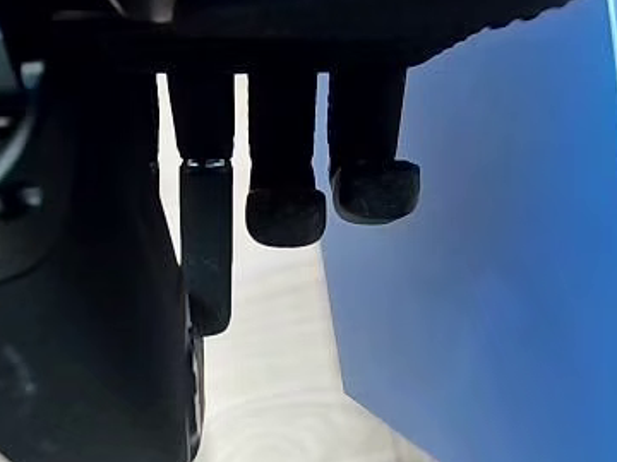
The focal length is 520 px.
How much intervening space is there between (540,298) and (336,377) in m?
0.241

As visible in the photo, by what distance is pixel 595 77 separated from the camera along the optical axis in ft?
0.505

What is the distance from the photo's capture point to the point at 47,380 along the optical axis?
0.196 feet

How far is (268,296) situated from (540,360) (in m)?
0.224

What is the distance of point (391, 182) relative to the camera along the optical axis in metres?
0.124

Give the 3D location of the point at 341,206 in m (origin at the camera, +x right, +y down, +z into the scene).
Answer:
(0.008, -0.006, 0.127)

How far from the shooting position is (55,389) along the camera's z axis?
2.42 inches

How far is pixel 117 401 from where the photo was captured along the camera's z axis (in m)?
0.068

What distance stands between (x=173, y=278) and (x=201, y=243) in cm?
5.2

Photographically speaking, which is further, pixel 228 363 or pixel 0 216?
pixel 228 363

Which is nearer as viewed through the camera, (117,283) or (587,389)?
(117,283)

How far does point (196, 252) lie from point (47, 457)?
0.063 meters

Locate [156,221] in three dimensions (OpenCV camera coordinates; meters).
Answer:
(-0.021, -0.001, 0.069)

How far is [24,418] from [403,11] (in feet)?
0.219

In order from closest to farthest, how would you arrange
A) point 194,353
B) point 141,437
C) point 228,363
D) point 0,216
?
1. point 0,216
2. point 141,437
3. point 194,353
4. point 228,363

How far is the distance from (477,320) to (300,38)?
184 mm

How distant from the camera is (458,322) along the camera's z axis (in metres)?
0.238

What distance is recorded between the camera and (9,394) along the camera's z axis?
0.060 metres

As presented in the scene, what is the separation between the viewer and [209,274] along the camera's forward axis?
0.420ft

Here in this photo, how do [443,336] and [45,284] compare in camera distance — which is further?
[443,336]

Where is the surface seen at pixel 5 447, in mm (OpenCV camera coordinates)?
(-41, 29, 66)

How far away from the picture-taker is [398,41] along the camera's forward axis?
2.87 inches

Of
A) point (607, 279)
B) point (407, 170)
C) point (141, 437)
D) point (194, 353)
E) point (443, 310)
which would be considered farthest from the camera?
point (443, 310)
